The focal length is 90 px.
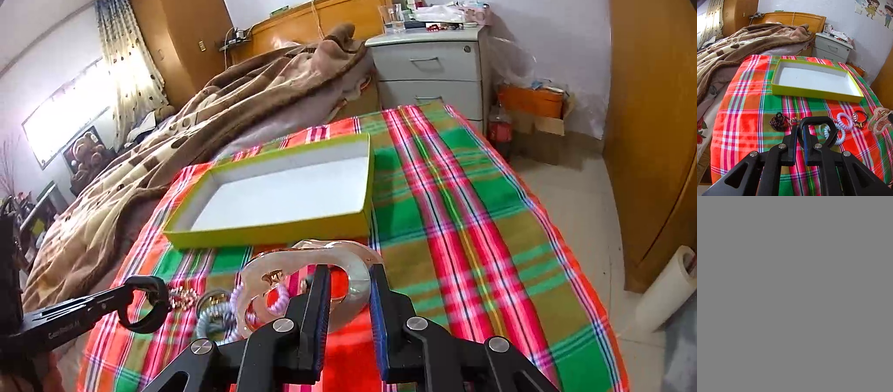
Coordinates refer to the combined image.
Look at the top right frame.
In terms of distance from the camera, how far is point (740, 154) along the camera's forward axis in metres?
0.127

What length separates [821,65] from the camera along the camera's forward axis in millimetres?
331

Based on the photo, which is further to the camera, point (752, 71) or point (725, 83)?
point (725, 83)

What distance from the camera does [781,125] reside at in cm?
17.3

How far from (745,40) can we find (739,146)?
1.005 metres

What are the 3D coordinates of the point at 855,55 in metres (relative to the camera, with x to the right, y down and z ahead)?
(0.779, -0.574, 0.947)

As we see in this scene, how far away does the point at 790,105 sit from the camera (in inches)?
8.67

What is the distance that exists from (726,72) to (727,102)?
0.252 m

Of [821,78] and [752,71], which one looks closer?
[752,71]

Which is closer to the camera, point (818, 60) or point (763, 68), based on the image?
point (763, 68)

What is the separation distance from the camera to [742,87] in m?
0.238

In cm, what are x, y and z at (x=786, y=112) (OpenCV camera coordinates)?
(-2.0, 3.2, 20.4)

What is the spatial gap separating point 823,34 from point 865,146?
1007mm

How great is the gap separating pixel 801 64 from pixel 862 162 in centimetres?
35.8

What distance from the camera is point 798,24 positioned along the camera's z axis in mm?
1064

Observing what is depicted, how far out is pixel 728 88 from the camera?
231mm

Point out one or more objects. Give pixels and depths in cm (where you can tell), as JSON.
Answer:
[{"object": "black clip", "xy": [817, 120], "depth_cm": 12.6}, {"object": "yellow-green box", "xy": [816, 93], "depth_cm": 23.0}, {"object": "lilac coil tie", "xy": [844, 122]}, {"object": "dark bead bracelet", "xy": [778, 124]}, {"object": "plaid cloth", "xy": [743, 120], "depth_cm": 17.3}, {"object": "pale blue coil tie", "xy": [840, 135]}]

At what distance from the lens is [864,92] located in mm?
303
